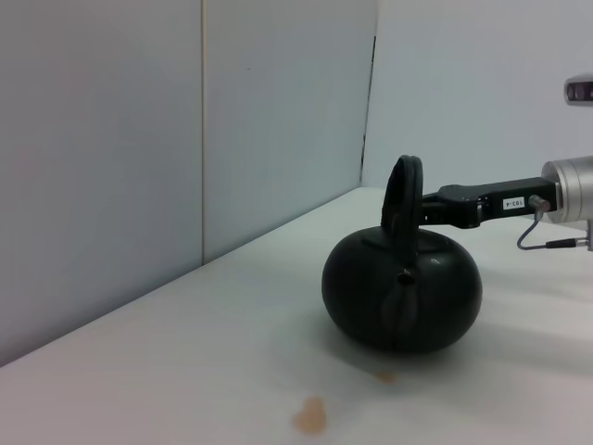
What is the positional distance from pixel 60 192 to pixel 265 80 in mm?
283

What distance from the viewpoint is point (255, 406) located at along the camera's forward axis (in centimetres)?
40.8

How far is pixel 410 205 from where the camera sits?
0.416m

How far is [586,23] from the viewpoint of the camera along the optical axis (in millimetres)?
723

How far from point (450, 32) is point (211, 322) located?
0.551 meters

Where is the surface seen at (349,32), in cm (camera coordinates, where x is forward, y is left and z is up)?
(78.8, -8.3, 26.7)

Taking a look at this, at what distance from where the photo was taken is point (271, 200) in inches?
28.43

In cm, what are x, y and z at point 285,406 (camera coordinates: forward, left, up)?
(41.0, 0.3, -13.2)

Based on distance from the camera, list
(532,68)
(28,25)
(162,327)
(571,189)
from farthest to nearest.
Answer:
1. (532,68)
2. (162,327)
3. (571,189)
4. (28,25)

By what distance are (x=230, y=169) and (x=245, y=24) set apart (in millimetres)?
153

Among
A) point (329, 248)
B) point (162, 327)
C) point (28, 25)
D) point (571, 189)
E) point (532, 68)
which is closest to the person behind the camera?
point (28, 25)

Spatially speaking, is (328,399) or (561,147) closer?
(328,399)

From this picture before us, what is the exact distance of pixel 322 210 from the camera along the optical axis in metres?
0.824

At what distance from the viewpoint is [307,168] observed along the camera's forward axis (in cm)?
77.8

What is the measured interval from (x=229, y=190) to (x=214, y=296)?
13.5 centimetres

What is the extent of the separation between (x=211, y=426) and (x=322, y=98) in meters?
0.501

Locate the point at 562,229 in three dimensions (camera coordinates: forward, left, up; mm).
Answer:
(791, -378, -7)

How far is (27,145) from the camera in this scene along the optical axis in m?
0.421

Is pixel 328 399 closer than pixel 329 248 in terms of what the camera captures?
Yes

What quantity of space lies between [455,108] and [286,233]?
0.323 metres

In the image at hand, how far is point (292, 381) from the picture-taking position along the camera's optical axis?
43.8 cm

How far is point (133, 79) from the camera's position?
0.487 m

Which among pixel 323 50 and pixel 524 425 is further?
pixel 323 50
